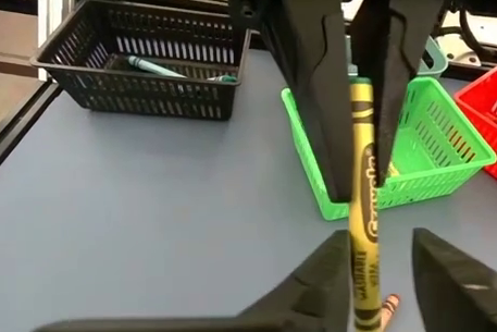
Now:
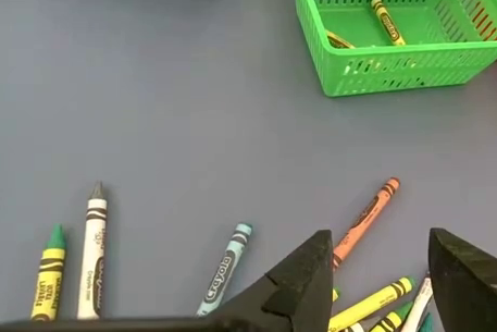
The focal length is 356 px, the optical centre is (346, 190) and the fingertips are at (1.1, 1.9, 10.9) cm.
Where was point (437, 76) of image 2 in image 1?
[424, 192]
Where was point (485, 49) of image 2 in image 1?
[462, 170]
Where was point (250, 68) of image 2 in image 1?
[257, 202]
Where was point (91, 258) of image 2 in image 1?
out of view
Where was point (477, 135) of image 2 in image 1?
[469, 240]
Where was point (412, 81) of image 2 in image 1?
[402, 199]
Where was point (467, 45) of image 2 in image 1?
[445, 169]
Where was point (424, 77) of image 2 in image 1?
[412, 195]
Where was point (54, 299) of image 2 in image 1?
out of view
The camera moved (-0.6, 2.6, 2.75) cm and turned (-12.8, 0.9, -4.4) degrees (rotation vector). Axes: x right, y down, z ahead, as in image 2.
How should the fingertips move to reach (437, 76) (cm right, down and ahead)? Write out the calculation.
In image 1: (424, 192)
Lens distortion: small
Without the rotation = (424, 192) rotated by (12.8, -0.9, 4.4) degrees = (423, 117)
Disparity in y = 117 - 76 = 41 px
Pixels from centre = 117 - 190 = -73 px
Depth = (focal length * move down - pixels from centre * move ahead) / disparity = (356 * 2.6 - (-73) * 2.75) / 41 = (925.6 - (-200.75)) / 41 = 1126.35 / 41 = 27.5 cm
Right of the camera = (x - centre x) * depth / focal length = (437 - 346) * 27.5 / 356 = 7.0 cm
Down from the camera = (y - centre y) * depth / focal length = (76 - 190) * 27.5 / 356 = -8.8 cm
From the fingertips = (right, down, depth) - fingertips = (7.0, -8.8, 27.5) - (1.1, 1.9, 10.9) = (5.9, -10.7, 16.6) cm
Between the fingers? no
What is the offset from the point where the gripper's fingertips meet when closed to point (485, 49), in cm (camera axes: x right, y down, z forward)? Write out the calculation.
In image 1: (462, 170)
Lens distortion: small
Without the rotation = (462, 170) rotated by (12.8, -0.9, 4.4) degrees = (464, 97)
Disparity in y = 97 - 49 = 48 px
Pixels from centre = 97 - 190 = -93 px
Depth = (focal length * move down - pixels from centre * move ahead) / disparity = (356 * 2.6 - (-93) * 2.75) / 48 = (925.6 - (-255.75)) / 48 = 1181.35 / 48 = 24.6 cm
Right of the camera = (x - centre x) * depth / focal length = (485 - 346) * 24.6 / 356 = 9.6 cm
Down from the camera = (y - centre y) * depth / focal length = (49 - 190) * 24.6 / 356 = -9.7 cm
From the fingertips = (right, down, depth) - fingertips = (9.6, -9.7, 24.6) - (1.1, 1.9, 10.9) = (8.5, -11.6, 13.7) cm
Between the fingers? no
